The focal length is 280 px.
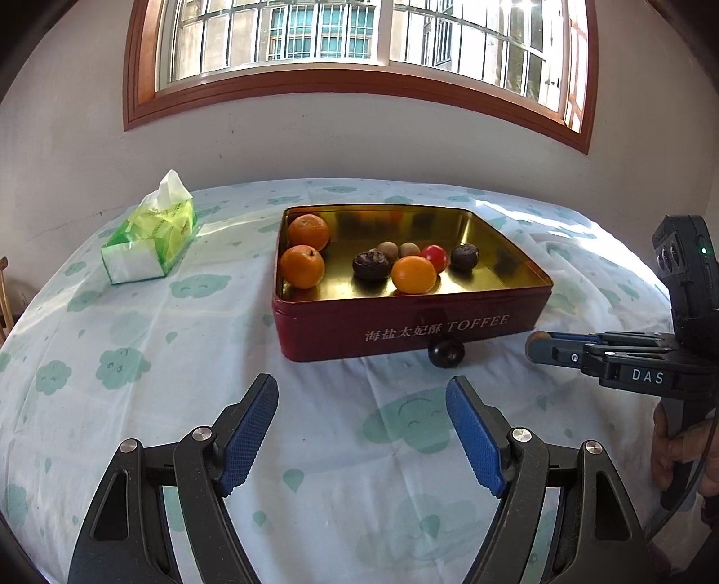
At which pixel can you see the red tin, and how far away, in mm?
(405, 328), 186 mm

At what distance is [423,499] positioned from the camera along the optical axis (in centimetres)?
11.8

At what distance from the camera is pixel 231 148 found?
0.591 metres

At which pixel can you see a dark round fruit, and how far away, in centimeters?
(446,353), 18.0 centimeters

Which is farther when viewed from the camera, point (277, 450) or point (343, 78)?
point (343, 78)

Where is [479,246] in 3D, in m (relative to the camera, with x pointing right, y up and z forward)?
(0.149, 0.072, 0.321)

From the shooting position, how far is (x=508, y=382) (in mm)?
182

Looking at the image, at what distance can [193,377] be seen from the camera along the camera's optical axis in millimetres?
166

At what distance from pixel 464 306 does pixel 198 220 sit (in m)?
0.418

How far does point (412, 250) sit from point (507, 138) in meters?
0.684

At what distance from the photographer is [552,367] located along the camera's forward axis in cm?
19.1

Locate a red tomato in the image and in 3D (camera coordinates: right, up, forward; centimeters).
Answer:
[435, 257], at (7.6, 4.8, 27.5)

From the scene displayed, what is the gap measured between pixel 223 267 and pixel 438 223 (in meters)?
0.266

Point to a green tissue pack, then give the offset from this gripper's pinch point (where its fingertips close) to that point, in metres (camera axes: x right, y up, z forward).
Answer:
(151, 238), offset (-0.229, 0.107, 0.102)

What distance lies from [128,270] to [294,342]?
0.246m

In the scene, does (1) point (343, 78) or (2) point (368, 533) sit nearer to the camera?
(2) point (368, 533)

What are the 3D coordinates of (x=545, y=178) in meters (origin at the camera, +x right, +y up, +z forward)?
(0.627, 0.429, 0.715)

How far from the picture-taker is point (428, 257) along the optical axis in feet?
0.904

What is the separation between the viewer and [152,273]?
0.820 ft

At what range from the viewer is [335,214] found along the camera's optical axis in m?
0.307

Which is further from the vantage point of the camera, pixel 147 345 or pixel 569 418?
pixel 147 345
